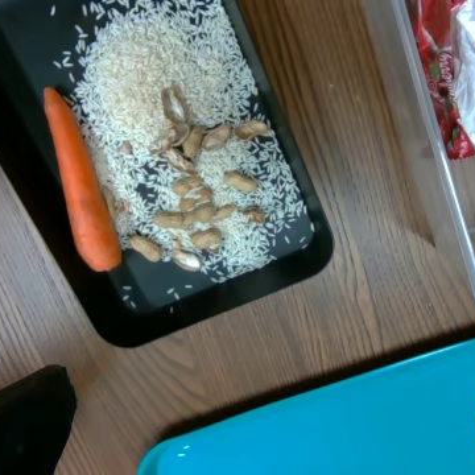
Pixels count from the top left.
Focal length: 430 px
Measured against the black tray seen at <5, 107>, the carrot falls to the right in the image.
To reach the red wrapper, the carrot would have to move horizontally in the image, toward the right.
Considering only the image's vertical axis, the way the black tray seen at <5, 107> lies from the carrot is up.
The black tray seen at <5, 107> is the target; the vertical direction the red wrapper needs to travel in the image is down.
